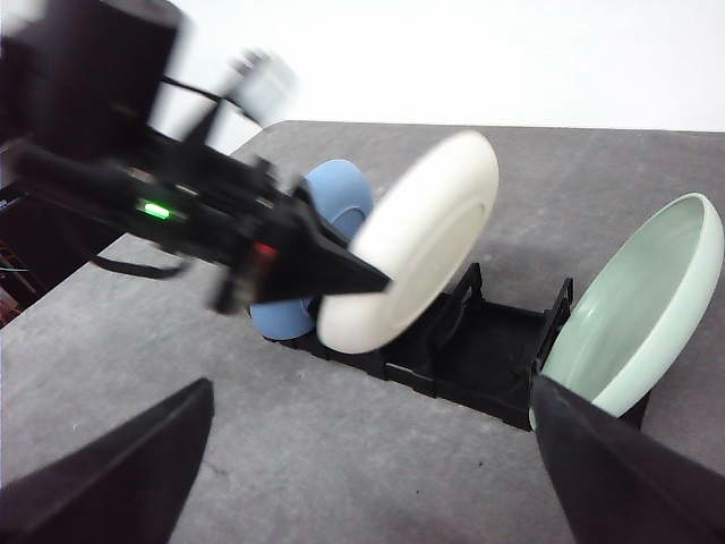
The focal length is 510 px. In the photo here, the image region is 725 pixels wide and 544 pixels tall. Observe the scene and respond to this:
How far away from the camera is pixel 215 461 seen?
0.492 meters

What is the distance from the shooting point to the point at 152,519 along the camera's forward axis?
0.093 meters

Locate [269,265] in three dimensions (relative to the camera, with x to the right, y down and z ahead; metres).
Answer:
(-0.059, -0.003, 0.294)

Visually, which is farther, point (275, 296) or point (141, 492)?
point (275, 296)

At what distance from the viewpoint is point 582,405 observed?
0.107 meters

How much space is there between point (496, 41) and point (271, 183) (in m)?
0.558

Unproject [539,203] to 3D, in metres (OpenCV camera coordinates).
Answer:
(0.210, -0.084, 0.644)

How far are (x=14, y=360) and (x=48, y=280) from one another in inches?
38.12

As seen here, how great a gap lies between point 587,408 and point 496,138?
74.1 centimetres

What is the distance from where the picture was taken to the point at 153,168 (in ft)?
0.898

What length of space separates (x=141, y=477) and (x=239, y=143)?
1.263 m

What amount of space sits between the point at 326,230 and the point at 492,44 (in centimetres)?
53.9

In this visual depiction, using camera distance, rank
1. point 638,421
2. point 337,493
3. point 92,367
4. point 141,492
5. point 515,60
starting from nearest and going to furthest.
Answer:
point 141,492 < point 638,421 < point 337,493 < point 92,367 < point 515,60

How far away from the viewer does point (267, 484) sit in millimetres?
457

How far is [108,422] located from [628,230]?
61.6cm

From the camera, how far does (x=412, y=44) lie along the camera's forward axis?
81.9 centimetres

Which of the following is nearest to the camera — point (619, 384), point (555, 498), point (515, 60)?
point (619, 384)

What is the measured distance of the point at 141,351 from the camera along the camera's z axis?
2.151ft

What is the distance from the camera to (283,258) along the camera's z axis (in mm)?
295

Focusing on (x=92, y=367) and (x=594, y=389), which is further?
(x=92, y=367)

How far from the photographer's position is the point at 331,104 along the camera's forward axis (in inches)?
39.70

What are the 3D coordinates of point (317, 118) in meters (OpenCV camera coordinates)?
(-0.113, -0.315, 1.060)

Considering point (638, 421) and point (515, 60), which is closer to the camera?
point (638, 421)
